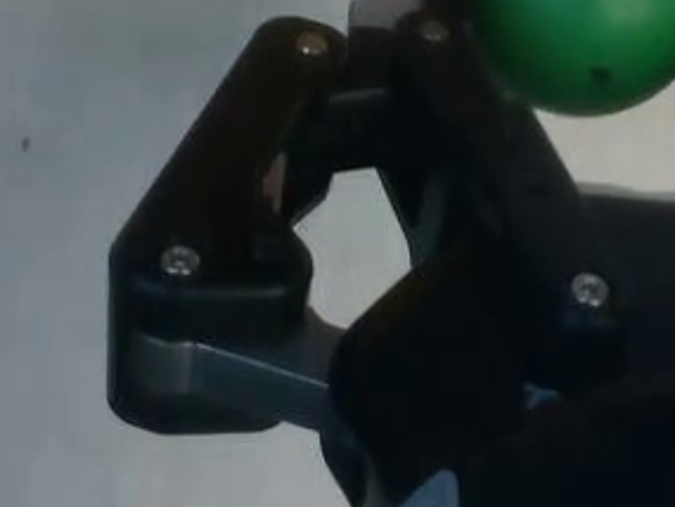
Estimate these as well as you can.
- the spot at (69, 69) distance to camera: 370 mm.
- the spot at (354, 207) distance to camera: 400 mm.
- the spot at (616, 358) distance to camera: 136 mm.
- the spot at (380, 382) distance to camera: 141 mm.
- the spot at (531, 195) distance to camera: 150 mm.
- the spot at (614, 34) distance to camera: 207 mm.
